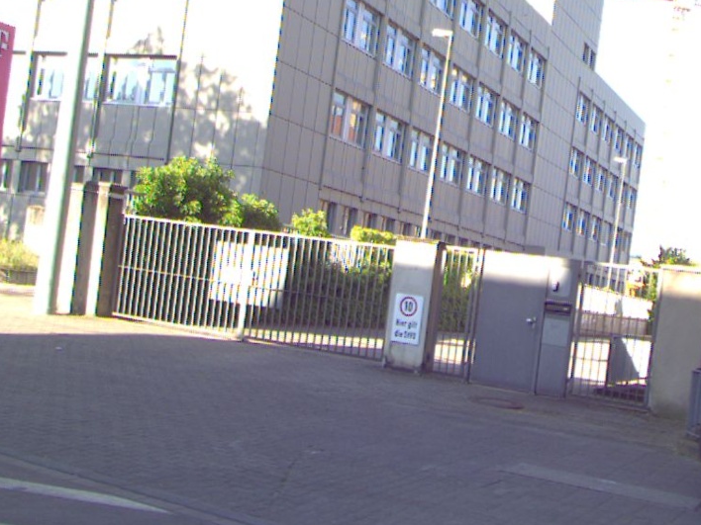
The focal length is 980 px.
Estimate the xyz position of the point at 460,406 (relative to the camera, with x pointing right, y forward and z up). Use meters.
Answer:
(1.41, 12.28, -1.77)

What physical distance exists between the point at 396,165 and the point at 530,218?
23.3 metres

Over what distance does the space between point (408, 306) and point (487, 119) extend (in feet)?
172

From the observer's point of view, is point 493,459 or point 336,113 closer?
point 493,459

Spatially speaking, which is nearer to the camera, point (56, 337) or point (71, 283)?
point (56, 337)

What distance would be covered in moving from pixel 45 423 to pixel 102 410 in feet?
3.25

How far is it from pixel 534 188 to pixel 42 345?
6407 cm

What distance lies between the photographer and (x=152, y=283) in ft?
66.3

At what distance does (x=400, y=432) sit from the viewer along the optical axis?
10.1 m

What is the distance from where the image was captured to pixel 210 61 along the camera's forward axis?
4499 cm

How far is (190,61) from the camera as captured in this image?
45.5 metres

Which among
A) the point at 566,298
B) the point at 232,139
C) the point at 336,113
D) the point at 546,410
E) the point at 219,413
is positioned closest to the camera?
the point at 219,413

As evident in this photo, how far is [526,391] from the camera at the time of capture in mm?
14533

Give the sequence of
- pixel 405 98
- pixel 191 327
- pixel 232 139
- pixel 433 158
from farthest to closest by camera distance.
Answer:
pixel 433 158, pixel 405 98, pixel 232 139, pixel 191 327

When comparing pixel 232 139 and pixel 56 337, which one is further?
pixel 232 139

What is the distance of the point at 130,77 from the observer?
49634 millimetres

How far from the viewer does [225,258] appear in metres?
17.6

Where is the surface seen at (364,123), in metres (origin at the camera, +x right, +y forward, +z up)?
(0.85, 51.31, 6.98)

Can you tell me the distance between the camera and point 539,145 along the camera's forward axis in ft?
246

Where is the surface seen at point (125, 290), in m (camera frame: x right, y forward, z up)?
(-4.37, 19.60, -0.53)

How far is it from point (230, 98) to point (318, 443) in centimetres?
3673

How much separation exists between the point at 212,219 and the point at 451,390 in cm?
830

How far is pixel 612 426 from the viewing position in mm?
12048
